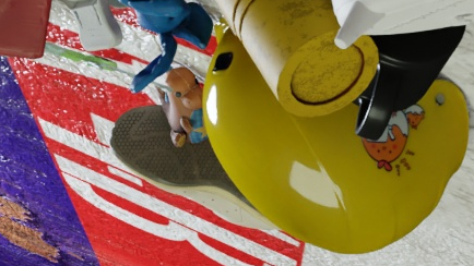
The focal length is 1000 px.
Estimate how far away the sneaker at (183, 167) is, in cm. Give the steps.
Edges: (118, 117), (274, 229)
Real span across the line of sight ≈ 21.4 cm
Span in the image = √((274 - 118)² + (229 - 117)²) = 192 px
Depth = focal length × real span / span in the image = 1000 × 21.4 / 192 = 111.5 cm
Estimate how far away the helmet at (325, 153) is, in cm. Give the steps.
Edges: (203, 108), (461, 164)
Real span across the line of sight ≈ 22.4 cm
Span in the image = √((461 - 203)² + (164 - 108)²) = 264 px
Depth = focal length × real span / span in the image = 1000 × 22.4 / 264 = 84.8 cm
